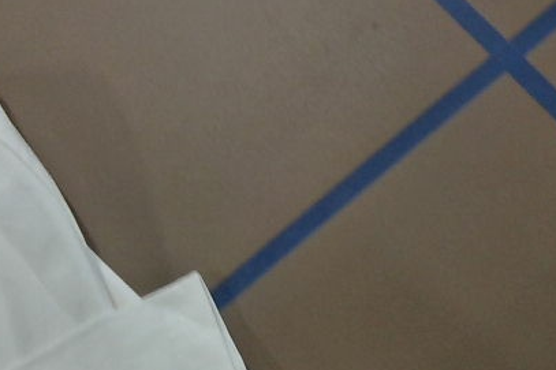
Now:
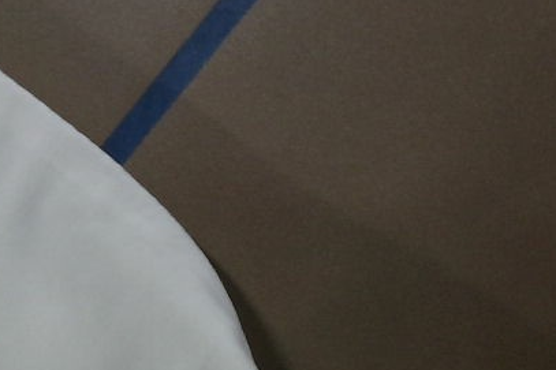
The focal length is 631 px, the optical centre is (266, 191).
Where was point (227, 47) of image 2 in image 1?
[320, 232]
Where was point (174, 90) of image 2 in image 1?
[278, 253]
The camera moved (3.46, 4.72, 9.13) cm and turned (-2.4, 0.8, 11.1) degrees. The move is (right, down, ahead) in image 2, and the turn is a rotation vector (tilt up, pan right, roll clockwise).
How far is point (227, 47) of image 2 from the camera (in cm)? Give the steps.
In image 1: (320, 232)
Lens distortion: small
Without the rotation = (320, 232) rotated by (2.4, -0.8, -11.1) degrees = (315, 195)
Shift in y = 195 - 47 = 148 px
Pixels from centre = 195 - 191 = 4 px
Depth = (focal length × move down - pixels from centre × move ahead) / shift = (631 × 4.72 - 4 × 9.13) / 148 = (2978.32 - 36.52) / 148 = 2941.8 / 148 = 19.9 cm
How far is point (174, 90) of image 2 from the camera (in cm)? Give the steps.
In image 1: (278, 253)
Lens distortion: small
Without the rotation = (278, 253) rotated by (2.4, -0.8, -11.1) degrees = (278, 224)
Shift in y = 224 - 90 = 134 px
Pixels from centre = 224 - 191 = 33 px
Depth = (focal length × move down - pixels from centre × move ahead) / shift = (631 × 4.72 - 33 × 9.13) / 134 = (2978.32 - 301.29) / 134 = 2677.03 / 134 = 20.0 cm
